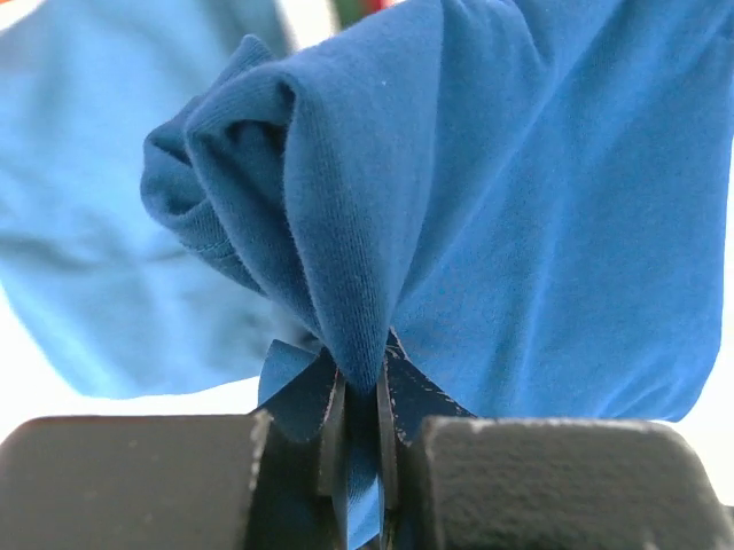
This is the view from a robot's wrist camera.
Pick the nearer of the surface at (352, 408) and the surface at (635, 301). Return JSON.
Answer:
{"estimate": "surface at (352, 408)"}
Pick the nearer of the teal-blue t-shirt at (551, 206) and the surface at (554, 410). Return JSON.
Answer:
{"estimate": "teal-blue t-shirt at (551, 206)"}
Pick the nearer of the surface at (390, 186) and the surface at (207, 26). Return JSON.
Answer:
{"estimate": "surface at (390, 186)"}
